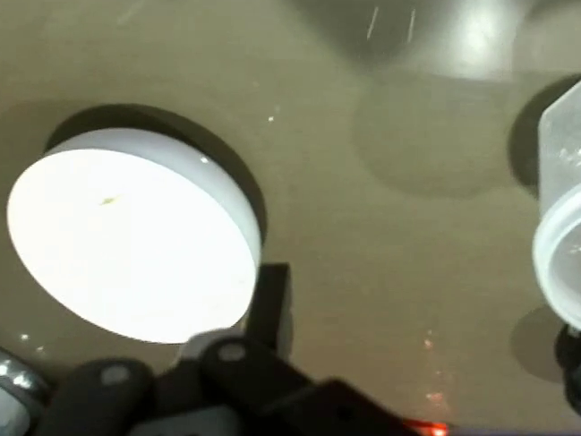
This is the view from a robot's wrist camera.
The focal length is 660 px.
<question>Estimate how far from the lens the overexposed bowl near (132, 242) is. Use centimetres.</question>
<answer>approx. 43.5 centimetres</answer>
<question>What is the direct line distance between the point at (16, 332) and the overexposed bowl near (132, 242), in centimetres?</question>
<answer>approx. 27.1 centimetres</answer>
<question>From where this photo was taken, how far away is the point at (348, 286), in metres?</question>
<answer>approx. 0.509 metres</answer>
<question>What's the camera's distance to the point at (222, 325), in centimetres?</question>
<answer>approx. 46.4 centimetres</answer>
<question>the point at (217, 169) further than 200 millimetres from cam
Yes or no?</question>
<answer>yes</answer>
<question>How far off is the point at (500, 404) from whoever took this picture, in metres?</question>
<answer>approx. 0.555 metres</answer>
